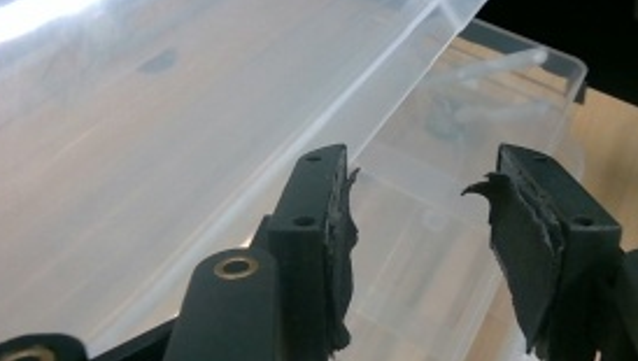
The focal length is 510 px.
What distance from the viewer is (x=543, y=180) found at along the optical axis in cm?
9.0

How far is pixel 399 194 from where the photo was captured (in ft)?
1.400

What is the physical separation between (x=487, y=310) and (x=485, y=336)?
21mm

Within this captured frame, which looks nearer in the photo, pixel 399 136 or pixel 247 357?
pixel 247 357

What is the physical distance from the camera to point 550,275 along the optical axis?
0.260 feet

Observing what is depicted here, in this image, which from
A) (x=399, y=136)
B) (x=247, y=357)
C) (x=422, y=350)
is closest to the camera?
(x=247, y=357)

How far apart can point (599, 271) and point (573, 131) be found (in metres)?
0.472

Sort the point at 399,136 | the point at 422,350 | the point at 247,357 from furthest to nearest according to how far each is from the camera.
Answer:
the point at 399,136 → the point at 422,350 → the point at 247,357

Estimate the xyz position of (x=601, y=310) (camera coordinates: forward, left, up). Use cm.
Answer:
(7.5, -4.5, -2.1)

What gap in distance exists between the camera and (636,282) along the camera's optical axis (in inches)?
2.56

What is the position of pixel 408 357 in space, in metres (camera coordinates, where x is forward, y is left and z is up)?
(0.333, -0.061, -0.119)

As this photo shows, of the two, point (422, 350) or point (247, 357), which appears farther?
point (422, 350)

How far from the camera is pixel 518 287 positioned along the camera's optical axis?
94 mm

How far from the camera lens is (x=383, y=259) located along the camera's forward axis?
384 mm

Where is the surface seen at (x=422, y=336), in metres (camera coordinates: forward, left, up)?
(0.342, -0.072, -0.109)

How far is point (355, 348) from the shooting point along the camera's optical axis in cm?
33.8

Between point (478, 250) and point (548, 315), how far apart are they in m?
0.324

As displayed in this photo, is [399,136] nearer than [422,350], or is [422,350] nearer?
[422,350]

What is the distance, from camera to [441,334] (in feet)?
1.126

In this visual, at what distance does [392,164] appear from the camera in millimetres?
448

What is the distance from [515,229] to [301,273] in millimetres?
45

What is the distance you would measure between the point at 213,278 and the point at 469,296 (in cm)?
32.4

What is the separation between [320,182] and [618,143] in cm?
49.1
